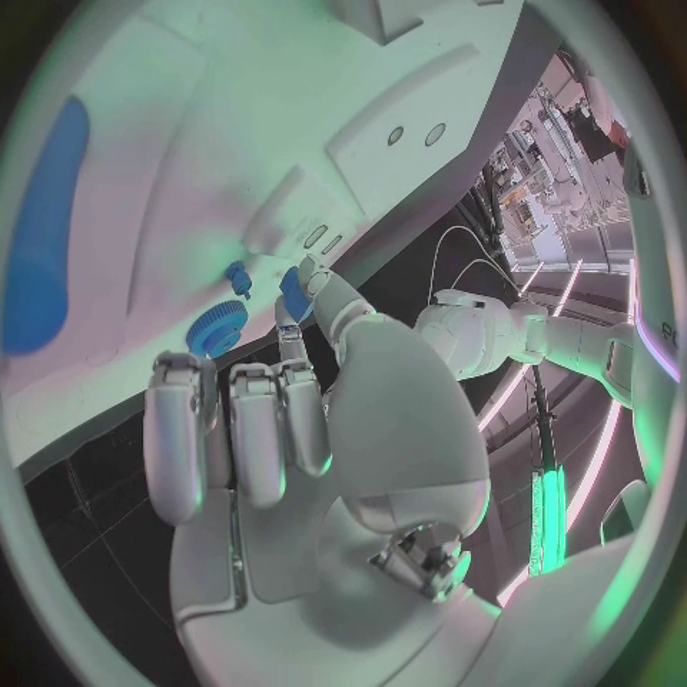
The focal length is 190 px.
[INFO] real distance point x=245, y=342 to point x=285, y=231 (centimeters): 22.4
[INFO] point x=245, y=342 z distance from camera (centimeters): 30.0
[INFO] spatial distance point x=225, y=279 to point x=268, y=315 (centimeters): 14.5
[INFO] dist point x=211, y=286 to point x=372, y=222 (centimeters): 19.6
[INFO] depth to point x=503, y=244 (centimeters): 50.4
[INFO] point x=372, y=222 depth (centimeters): 22.7
[INFO] point x=211, y=286 distance from lens (centimeters): 12.0
